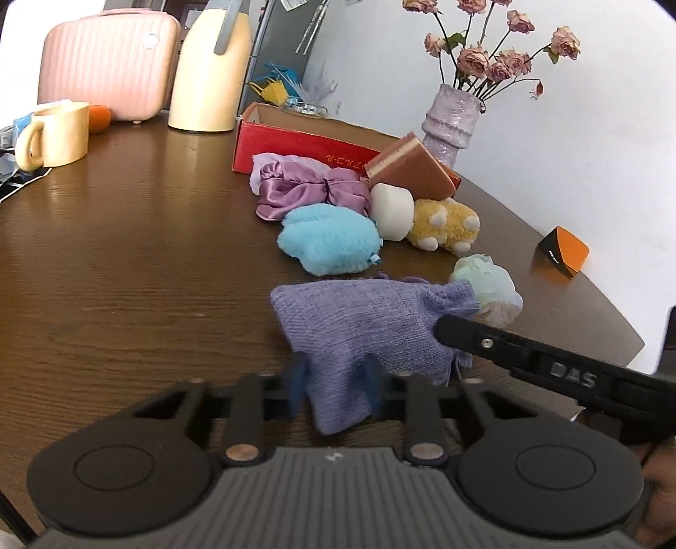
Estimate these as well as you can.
To move the yellow spotted plush toward the middle of the image, do I slide it left or right? Answer: left
In a list sorted by decreasing x-coordinate, would an object exactly at the image centre come before or after the cream jug? Answer: before
If a caption for this image read 'the cream jug is on the left, the blue plush toy is on the right', would the caption contain an error? Answer: no
After swapping the positions of the yellow spotted plush and the blue plush toy in an editor, which side of the blue plush toy is the yellow spotted plush on, left or right? Answer: left
After a quarter turn to the left, which edge would the pink case at x=110, y=59 be closer to, the top or bottom? Answer: bottom
